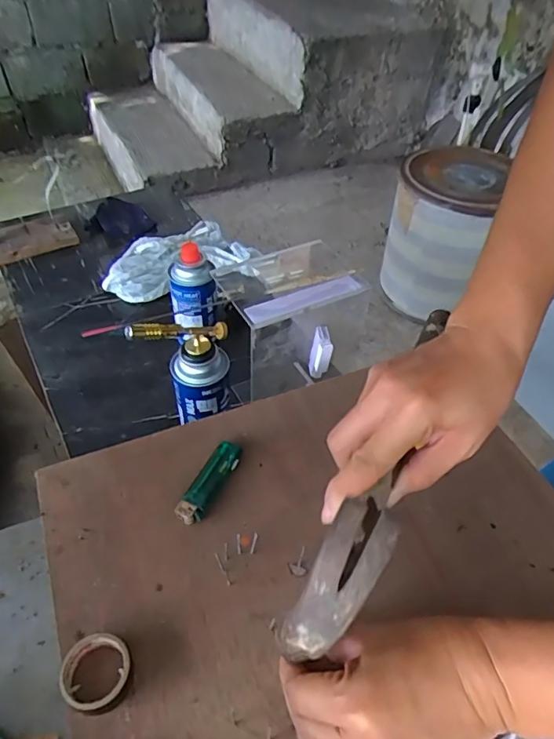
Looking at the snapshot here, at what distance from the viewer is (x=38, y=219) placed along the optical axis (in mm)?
1014

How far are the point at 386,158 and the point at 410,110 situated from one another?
233mm

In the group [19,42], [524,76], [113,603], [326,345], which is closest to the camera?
[113,603]

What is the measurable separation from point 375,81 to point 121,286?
77.35 inches

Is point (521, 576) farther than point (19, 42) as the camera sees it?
No

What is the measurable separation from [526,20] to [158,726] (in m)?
2.390

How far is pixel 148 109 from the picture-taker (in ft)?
8.384

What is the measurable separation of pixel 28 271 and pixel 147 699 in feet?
2.590

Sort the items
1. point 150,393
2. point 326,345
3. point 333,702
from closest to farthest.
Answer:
point 333,702, point 326,345, point 150,393

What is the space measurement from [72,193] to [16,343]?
5.517 feet

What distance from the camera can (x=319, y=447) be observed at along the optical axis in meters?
0.478

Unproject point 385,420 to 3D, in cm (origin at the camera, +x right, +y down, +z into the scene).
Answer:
(6.8, 3.2, 31.9)

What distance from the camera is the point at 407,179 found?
5.186 ft

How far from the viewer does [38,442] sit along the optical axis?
4.521ft

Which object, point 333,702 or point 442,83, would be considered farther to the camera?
point 442,83

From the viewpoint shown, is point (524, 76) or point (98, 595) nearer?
point (98, 595)

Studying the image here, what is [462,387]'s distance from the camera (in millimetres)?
325

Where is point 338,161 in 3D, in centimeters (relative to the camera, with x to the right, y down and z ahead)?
(30.2, -102.0, 250.0)

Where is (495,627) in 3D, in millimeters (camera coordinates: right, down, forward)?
(124, 147, 290)

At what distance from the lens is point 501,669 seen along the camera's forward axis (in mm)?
276

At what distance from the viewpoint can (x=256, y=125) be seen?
7.282ft

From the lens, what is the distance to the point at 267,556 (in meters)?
0.408

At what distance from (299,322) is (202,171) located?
1.881 m
